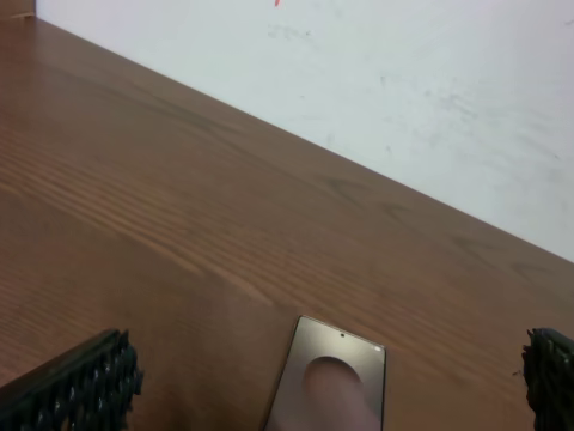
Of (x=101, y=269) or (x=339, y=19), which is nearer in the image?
(x=101, y=269)

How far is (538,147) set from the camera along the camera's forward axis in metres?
0.524

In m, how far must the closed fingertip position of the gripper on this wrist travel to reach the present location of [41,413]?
0.056

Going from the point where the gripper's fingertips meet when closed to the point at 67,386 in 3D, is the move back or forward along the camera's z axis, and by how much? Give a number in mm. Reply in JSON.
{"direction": "back", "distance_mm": 23}

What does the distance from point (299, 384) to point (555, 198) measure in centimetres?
51.5

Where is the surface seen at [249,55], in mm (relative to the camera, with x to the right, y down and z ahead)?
(-52, -228, 563)

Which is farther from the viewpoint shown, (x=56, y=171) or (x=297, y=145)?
(x=297, y=145)

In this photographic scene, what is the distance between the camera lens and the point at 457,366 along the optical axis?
32.9 cm

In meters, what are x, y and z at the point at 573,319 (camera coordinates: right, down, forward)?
(0.365, 0.132, 0.456)

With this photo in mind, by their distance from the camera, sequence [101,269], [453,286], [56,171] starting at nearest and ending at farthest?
[101,269] < [56,171] < [453,286]

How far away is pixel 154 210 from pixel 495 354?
35.1cm

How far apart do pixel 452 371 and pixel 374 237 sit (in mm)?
173

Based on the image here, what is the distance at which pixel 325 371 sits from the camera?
276 mm

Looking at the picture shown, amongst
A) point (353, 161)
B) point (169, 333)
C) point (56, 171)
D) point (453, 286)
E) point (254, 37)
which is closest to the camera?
point (169, 333)

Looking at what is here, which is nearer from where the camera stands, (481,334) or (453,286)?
(481,334)

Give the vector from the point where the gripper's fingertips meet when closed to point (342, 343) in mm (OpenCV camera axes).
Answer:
(34, 65, 204)

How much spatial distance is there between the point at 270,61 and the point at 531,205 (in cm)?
45.1

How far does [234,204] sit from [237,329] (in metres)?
0.156

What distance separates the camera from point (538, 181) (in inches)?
21.54

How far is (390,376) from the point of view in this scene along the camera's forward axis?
299 millimetres

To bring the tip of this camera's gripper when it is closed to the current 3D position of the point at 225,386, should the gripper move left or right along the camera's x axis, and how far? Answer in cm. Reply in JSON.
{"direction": "left", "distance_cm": 4.8}

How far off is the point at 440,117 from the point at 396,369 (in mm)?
376

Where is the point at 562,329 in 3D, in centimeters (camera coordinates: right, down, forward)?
(32.8, 13.6, 42.7)

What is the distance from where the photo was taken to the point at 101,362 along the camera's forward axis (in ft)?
0.265

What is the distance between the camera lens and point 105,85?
0.531 metres

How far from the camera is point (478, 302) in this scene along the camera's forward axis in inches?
16.42

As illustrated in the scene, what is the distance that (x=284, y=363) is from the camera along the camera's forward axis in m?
0.281
